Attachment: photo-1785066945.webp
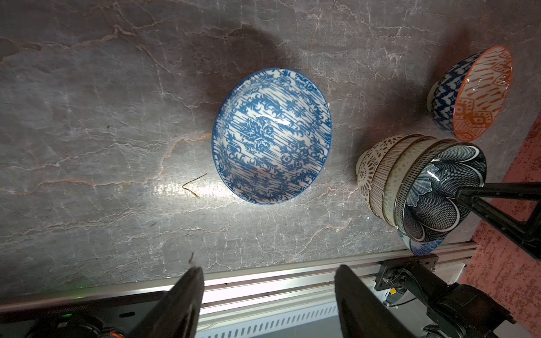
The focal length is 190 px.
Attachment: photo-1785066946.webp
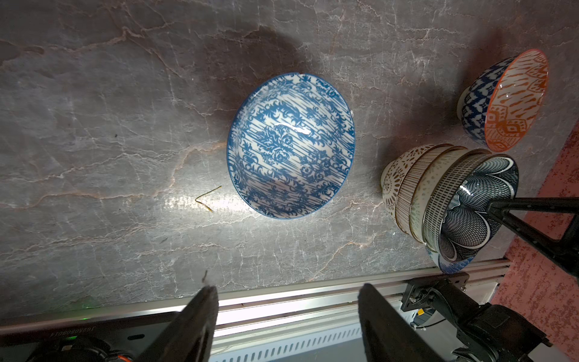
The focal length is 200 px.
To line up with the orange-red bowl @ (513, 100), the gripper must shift right.
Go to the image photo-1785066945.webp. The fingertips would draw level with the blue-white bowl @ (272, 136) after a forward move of 151 millimetres.
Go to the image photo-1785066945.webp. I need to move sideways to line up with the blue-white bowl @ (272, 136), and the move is 5 millimetres to the right.
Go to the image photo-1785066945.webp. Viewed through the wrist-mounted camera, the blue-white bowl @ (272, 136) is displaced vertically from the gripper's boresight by 19 millimetres up.
